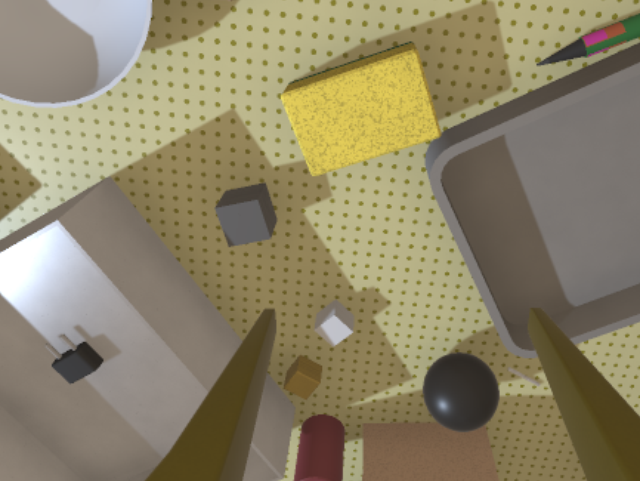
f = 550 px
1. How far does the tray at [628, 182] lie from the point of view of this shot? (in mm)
411 millimeters from the camera.
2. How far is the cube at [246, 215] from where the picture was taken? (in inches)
About 16.5 inches from the camera.
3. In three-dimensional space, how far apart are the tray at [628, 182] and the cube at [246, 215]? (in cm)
The distance is about 30.0 centimeters.
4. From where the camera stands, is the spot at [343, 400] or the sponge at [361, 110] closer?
The sponge at [361, 110], it seems.
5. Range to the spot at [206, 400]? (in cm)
I'd estimate 13.2 centimeters.
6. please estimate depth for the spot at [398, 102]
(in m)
Looks like 0.363 meters.
